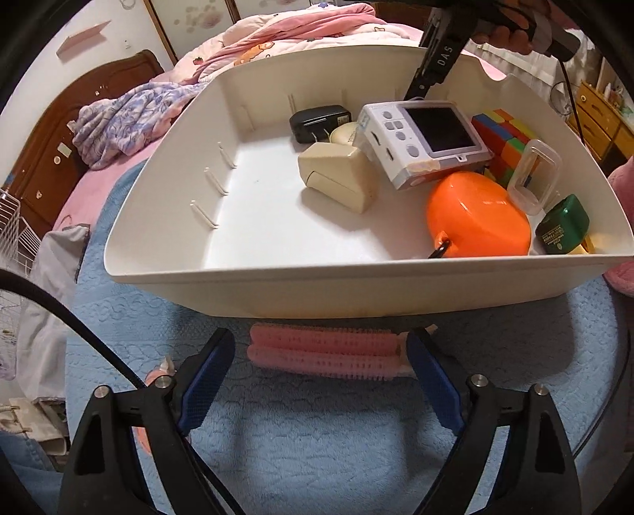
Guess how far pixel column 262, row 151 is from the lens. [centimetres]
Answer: 23.4 cm
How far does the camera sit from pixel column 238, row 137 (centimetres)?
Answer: 23.9 cm
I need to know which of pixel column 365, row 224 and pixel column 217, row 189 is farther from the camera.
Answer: pixel column 217, row 189
